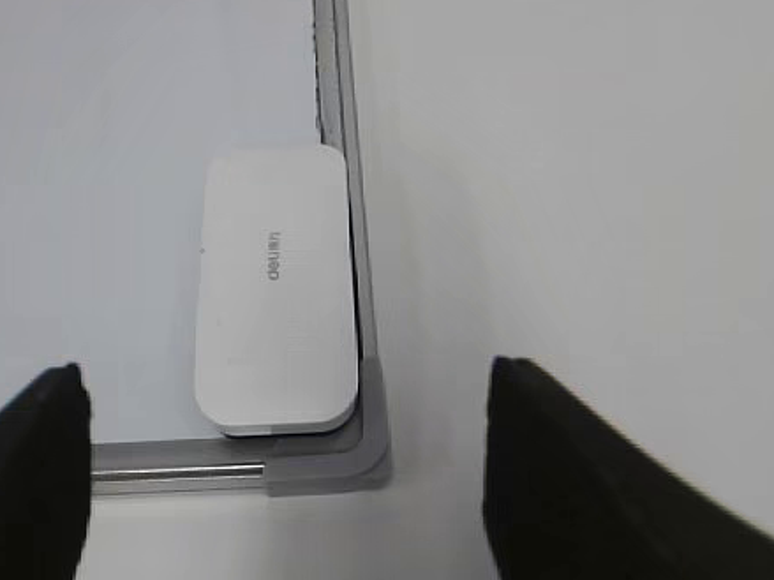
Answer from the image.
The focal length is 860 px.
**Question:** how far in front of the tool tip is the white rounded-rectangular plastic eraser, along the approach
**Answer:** 19.0 centimeters

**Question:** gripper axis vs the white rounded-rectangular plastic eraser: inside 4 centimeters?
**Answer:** No

